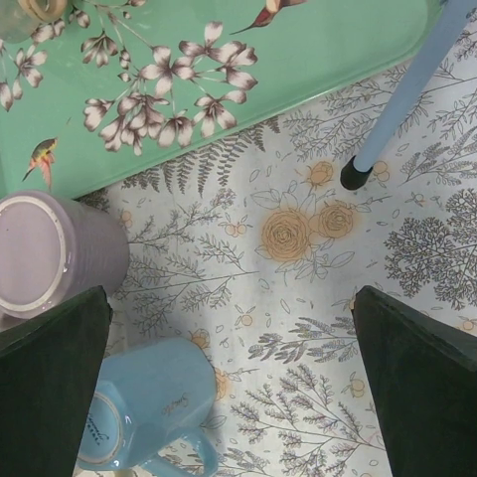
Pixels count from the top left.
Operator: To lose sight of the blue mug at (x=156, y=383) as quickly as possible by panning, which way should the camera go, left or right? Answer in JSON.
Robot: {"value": "right"}
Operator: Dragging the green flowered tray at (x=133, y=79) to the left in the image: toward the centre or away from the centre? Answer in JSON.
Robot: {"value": "away from the centre"}
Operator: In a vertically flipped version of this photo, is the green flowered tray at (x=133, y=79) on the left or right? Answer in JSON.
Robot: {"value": "left"}
